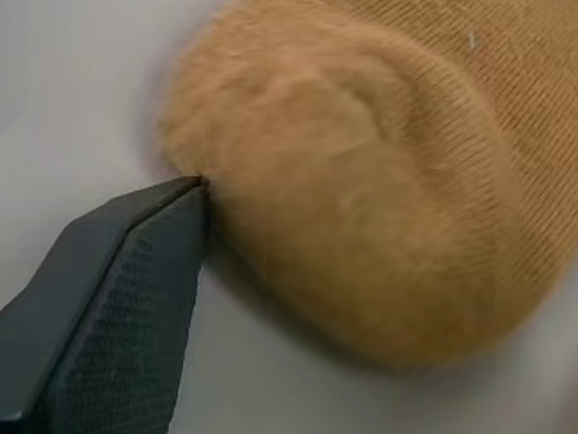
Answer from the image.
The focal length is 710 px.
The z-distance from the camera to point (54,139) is 10.6cm.
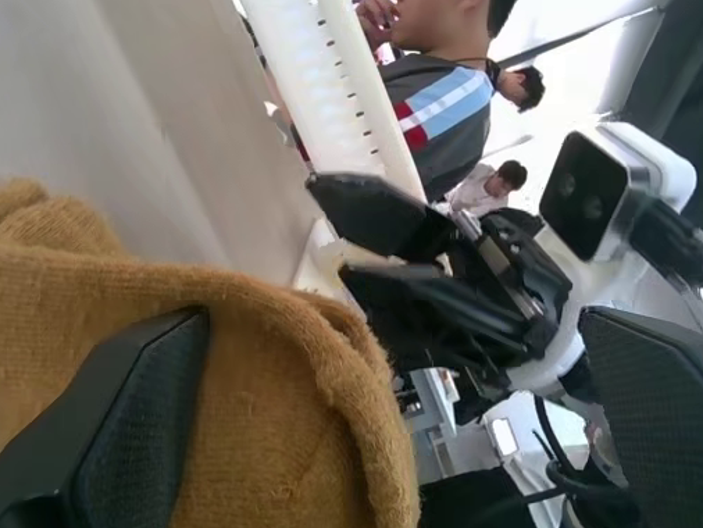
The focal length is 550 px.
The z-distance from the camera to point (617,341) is 8.8cm.
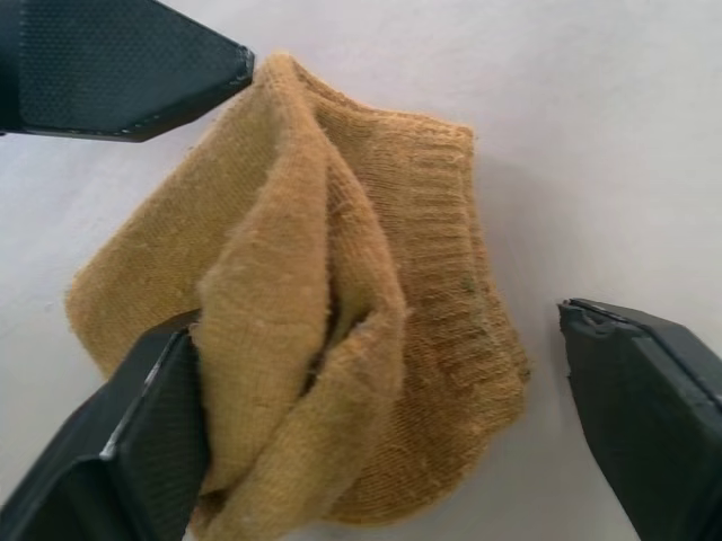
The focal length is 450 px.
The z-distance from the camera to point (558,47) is 14.0cm.
